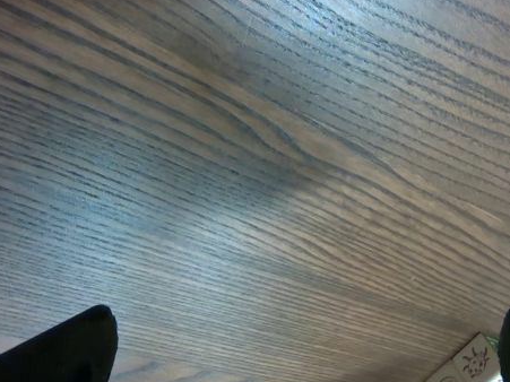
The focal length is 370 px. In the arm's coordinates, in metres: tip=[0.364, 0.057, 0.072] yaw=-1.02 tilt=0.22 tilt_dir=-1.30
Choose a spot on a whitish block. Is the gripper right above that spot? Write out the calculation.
Whitish block: at (475, 359)
Going straight down, the gripper lands at: (263, 184)
Error right in the image ≈ 0.141 m
Error up in the image ≈ -0.147 m
Image right, in the arm's axes = (cos(yaw), sin(yaw)) = (cos(-1.02), sin(-1.02)) = (0.523, -0.852)
Image up, in the arm's axes = (-sin(yaw), cos(yaw)) = (0.852, 0.523)
Move = error right × image right + error up × image up = 0.141 × (0.523, -0.852) + (-0.147) × (0.852, 0.523) = (-0.052, -0.197) m
Goal = tip + move = (0.364, 0.057) + (-0.052, -0.197) = (0.312, -0.140) m
Distance to move = √((-0.052)² + (-0.197)²) = 0.204 m
Lined up (within 0.02 m)? 0.204 ≥ 0.02, so no
